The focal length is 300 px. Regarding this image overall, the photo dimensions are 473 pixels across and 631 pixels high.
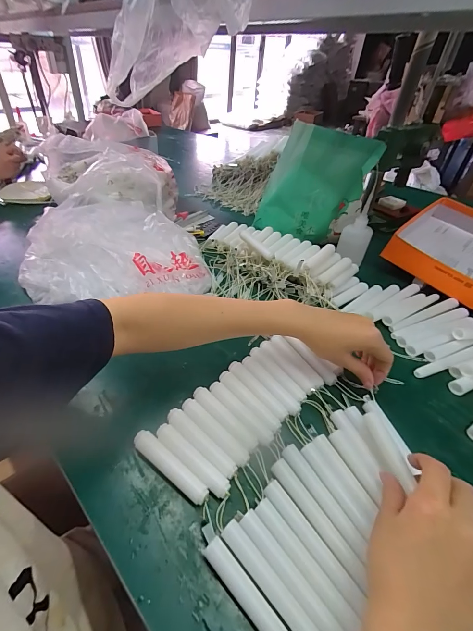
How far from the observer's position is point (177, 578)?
0.264 meters

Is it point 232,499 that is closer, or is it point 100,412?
point 232,499

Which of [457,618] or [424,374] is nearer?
[457,618]

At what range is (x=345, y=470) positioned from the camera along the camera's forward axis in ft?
1.098

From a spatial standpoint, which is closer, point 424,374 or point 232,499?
point 232,499

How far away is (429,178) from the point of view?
1759 millimetres

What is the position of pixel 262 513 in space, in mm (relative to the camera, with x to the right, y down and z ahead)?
(20, 172, 294)

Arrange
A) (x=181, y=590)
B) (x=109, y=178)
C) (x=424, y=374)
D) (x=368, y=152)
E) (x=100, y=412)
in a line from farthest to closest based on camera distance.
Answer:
(x=109, y=178)
(x=368, y=152)
(x=424, y=374)
(x=100, y=412)
(x=181, y=590)

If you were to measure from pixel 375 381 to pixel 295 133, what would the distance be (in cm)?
50.9

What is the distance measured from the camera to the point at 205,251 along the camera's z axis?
64.2 centimetres

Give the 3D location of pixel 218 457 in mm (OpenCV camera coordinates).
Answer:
(-21, 140, 323)

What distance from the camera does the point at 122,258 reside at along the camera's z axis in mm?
482

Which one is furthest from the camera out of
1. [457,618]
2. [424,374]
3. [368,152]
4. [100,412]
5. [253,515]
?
[368,152]

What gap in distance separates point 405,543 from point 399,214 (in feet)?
2.356

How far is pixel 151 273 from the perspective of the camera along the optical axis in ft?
1.602

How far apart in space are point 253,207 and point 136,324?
0.618 m

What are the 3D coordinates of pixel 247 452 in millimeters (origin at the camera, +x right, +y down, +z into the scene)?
(8, 138, 334)

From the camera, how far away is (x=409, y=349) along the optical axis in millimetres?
470

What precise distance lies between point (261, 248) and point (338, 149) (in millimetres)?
214

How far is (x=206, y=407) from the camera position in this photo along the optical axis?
0.363 metres

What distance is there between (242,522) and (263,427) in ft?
0.295

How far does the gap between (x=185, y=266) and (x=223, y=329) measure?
0.716 ft

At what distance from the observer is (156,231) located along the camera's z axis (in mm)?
508
